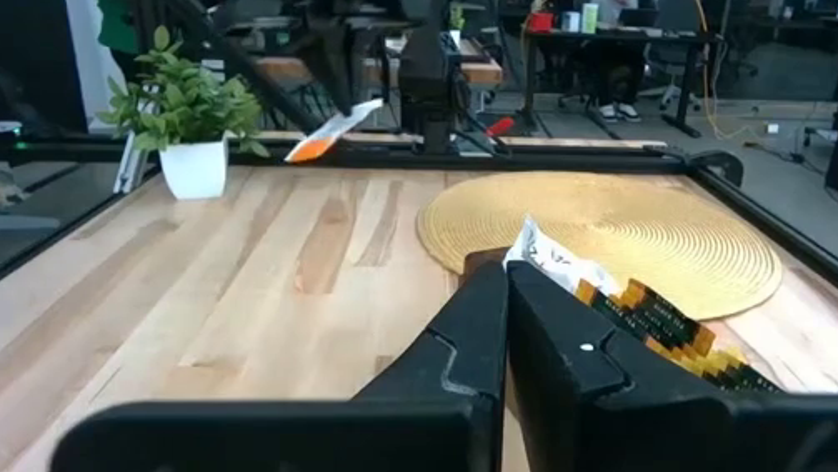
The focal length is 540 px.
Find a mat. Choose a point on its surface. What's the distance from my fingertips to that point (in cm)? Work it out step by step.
Where the fingertips would meet: pixel (517, 293), depth ≈ 10.9 cm
Mat: pixel (633, 234), depth ≈ 56.1 cm
Ahead = object depth - fingertip depth = 56.1 - 10.9 = 45.2 cm
Right of the fingertips ≈ 16.5 cm
Down from the fingertips ≈ 1.6 cm
Straight-line distance = sqrt(ahead^2 + right^2 + down^2) = sqrt(45.2^2 + 16.5^2 + 1.6^2) = 48.1 cm
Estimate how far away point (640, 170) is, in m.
0.748
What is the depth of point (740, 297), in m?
0.450
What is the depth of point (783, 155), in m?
3.851
